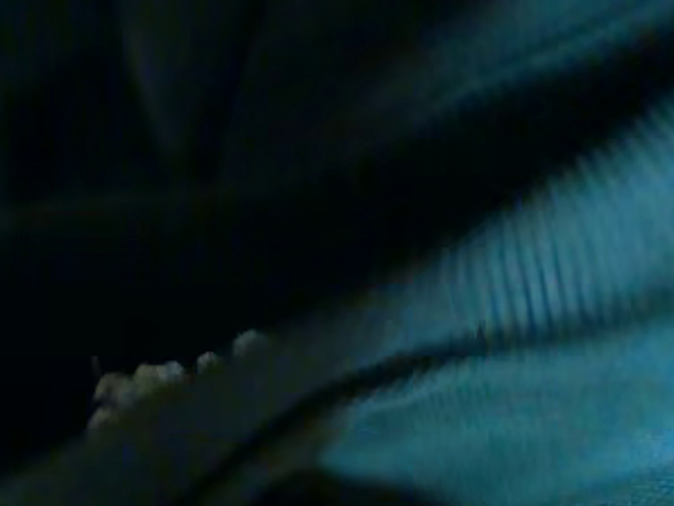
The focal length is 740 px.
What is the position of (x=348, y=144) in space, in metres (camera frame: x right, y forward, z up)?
(0.001, 0.116, 0.017)

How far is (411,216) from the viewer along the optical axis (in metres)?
0.119

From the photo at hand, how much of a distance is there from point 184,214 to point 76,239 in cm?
1.7

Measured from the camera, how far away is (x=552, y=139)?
0.115m

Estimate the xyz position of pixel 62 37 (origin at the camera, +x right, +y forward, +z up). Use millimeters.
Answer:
(-40, 104, 31)

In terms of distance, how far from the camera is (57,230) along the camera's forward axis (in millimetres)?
110

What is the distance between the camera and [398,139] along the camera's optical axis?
11.8 centimetres

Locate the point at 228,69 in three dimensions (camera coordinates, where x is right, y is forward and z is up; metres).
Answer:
(-0.016, 0.109, 0.027)

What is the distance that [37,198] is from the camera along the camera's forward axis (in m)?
0.110

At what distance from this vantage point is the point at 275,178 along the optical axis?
116 millimetres

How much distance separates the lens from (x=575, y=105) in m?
0.113

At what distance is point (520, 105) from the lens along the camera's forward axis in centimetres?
11.5

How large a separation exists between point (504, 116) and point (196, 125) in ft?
0.155

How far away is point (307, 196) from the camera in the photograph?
0.385ft

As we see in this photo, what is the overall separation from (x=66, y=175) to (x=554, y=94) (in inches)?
2.96

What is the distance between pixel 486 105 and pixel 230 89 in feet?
0.129
